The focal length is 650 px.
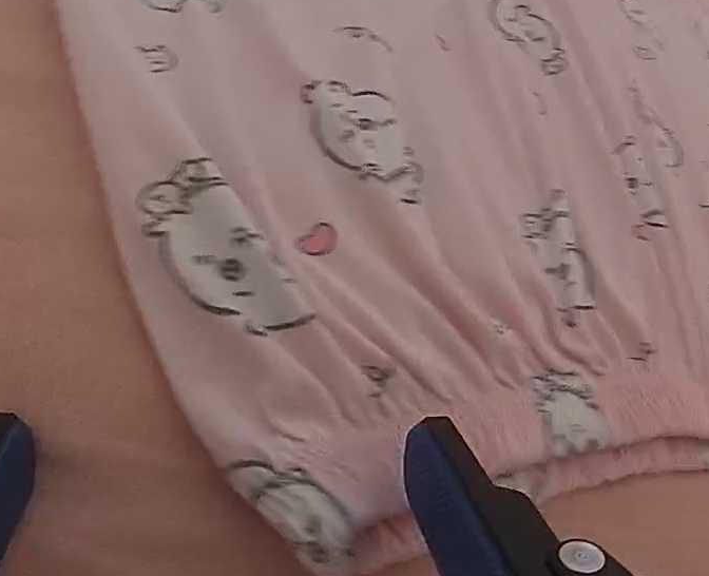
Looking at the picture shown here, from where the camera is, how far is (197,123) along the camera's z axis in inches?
5.88

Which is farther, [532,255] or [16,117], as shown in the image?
[532,255]

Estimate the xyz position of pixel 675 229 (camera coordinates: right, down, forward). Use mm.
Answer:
(127, -21, 234)

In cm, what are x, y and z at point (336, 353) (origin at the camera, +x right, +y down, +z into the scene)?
(-0.4, 1.4, 13.9)

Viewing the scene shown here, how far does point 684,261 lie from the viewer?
0.227m

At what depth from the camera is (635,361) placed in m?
0.189

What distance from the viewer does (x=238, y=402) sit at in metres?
0.126

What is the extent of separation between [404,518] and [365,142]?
0.311ft

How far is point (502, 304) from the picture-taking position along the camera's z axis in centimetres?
16.9

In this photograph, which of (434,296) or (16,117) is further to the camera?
(434,296)

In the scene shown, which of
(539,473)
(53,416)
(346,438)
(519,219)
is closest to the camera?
(53,416)

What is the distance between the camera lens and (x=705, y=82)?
32.6 centimetres

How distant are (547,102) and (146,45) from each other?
14.2 centimetres

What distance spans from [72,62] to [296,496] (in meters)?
0.113

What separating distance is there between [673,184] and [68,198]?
0.758 ft

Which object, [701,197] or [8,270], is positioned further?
[701,197]

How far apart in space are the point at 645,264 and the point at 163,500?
0.573 ft

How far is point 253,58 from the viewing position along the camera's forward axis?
166mm

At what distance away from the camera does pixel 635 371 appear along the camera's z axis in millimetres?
187

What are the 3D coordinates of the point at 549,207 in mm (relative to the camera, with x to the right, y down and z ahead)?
(61, -24, 197)

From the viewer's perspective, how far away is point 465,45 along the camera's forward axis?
21.3cm

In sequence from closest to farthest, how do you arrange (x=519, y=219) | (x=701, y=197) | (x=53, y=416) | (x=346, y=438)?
1. (x=53, y=416)
2. (x=346, y=438)
3. (x=519, y=219)
4. (x=701, y=197)

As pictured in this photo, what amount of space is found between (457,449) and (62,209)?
0.303 feet
